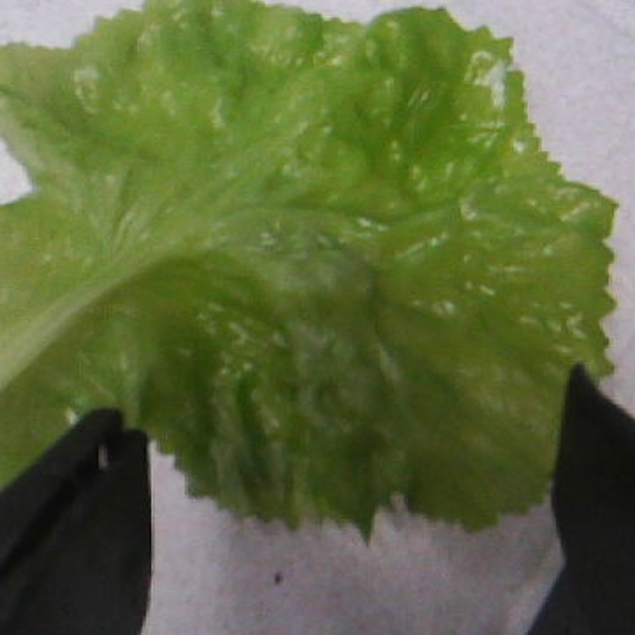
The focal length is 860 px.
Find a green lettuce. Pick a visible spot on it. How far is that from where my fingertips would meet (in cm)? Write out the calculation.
Where the fingertips would meet: pixel (354, 467), depth ≈ 11.7 cm
Green lettuce: pixel (299, 241), depth ≈ 16.0 cm
Forward = object depth - fingertip depth = 16.0 - 11.7 = 4.3 cm
Right of the fingertips ≈ -0.9 cm
Down from the fingertips ≈ -3.0 cm
Straight-line distance = √(forward² + right² + down²) = √(4.3² + (-0.9)² + (-3.0)²) = 5.3 cm
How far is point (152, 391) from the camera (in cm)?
16.1
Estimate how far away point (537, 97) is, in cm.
20.6
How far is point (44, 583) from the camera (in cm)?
8.2
